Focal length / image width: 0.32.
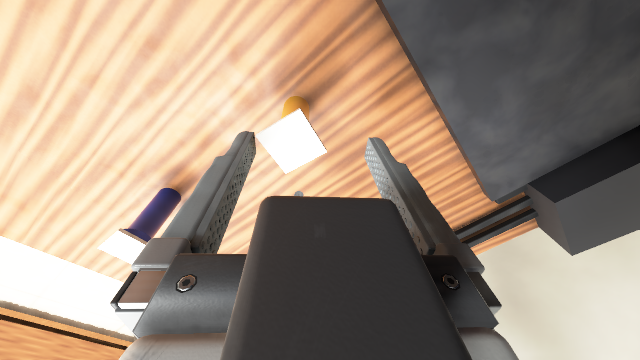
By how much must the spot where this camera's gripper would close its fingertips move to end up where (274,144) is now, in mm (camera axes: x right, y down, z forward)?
(-24, 2, -17)

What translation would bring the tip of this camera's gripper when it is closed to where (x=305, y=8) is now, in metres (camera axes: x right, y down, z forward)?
(-0.005, -0.104, 0.004)

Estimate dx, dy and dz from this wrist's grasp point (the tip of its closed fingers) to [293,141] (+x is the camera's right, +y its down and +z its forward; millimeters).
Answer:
(-11, 0, -18)

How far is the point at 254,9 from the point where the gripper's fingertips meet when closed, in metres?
0.111

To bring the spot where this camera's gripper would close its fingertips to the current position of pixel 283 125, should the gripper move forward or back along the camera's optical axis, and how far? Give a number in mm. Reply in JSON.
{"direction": "back", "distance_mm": 24}

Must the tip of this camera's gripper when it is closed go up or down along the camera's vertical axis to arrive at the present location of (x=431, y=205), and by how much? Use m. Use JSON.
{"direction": "down", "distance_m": 0.037}

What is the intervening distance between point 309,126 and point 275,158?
33 mm

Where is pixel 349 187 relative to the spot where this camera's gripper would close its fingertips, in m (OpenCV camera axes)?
(0.041, 0.035, 0.103)

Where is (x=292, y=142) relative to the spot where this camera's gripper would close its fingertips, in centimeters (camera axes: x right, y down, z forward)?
(-1.2, 0.1, -1.7)

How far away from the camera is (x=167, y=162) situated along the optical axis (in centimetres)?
23.9

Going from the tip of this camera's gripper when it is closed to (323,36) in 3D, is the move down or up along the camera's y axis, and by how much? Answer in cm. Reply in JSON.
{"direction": "up", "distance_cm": 9.0}

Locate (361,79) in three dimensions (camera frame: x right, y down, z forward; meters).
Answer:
(0.037, -0.090, 0.202)

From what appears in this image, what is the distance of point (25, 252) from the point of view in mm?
1354

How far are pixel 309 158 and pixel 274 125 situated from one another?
0.106 ft

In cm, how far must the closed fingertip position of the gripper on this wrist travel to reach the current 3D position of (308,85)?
6.9

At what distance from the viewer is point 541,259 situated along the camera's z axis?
2.824 feet

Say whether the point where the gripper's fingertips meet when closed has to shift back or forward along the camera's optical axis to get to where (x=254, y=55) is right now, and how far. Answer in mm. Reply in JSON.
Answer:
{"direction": "forward", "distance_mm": 20}

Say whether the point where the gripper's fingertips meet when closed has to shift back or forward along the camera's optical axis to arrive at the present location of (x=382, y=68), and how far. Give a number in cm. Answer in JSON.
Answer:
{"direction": "forward", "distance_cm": 3.1}

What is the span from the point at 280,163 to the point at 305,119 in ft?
0.119

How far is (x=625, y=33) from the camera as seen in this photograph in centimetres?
17.8
